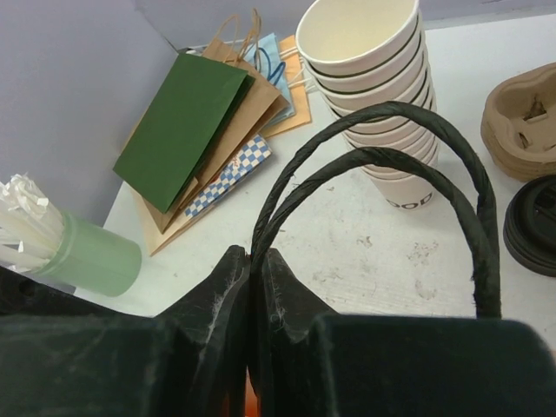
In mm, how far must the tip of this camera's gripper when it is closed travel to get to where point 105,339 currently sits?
118

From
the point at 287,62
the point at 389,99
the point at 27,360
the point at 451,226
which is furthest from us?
the point at 287,62

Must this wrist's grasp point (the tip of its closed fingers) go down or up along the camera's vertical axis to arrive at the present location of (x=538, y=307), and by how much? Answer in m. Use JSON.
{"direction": "down", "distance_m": 0.081}

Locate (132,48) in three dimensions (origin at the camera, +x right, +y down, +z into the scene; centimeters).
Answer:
(-31.0, -34.1, 78.3)

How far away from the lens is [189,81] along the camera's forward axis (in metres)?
0.67

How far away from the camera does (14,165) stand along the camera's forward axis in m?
0.62

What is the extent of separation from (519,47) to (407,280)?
13.66 inches

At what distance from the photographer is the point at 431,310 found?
0.43 metres

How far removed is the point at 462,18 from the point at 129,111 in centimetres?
64.3

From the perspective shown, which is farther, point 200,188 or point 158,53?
point 158,53

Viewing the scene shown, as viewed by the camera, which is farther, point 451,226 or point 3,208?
point 3,208

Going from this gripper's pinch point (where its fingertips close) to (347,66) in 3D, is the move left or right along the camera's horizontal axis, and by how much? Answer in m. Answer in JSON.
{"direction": "right", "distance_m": 0.058}

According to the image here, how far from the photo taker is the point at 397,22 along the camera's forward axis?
274mm

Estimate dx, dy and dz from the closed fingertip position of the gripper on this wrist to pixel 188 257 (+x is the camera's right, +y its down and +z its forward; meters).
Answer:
(-0.135, 0.062, 0.458)

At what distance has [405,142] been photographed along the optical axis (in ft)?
1.09

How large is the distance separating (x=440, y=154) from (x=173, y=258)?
1.419 ft

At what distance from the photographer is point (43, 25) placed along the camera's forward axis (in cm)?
62.4

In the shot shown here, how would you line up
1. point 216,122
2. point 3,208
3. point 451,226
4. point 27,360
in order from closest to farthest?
point 27,360 → point 451,226 → point 3,208 → point 216,122

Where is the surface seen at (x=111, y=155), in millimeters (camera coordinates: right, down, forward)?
(-351, -113, 777)

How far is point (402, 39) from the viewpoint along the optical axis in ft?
0.83

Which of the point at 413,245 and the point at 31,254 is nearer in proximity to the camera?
the point at 413,245

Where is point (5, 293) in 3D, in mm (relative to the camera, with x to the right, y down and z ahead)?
(-113, 35, 149)

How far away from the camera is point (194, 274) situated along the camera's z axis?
589mm

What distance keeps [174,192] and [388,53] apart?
0.43 m

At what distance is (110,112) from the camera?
2.496 feet

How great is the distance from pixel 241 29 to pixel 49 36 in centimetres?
35.2

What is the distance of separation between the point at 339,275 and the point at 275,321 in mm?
425
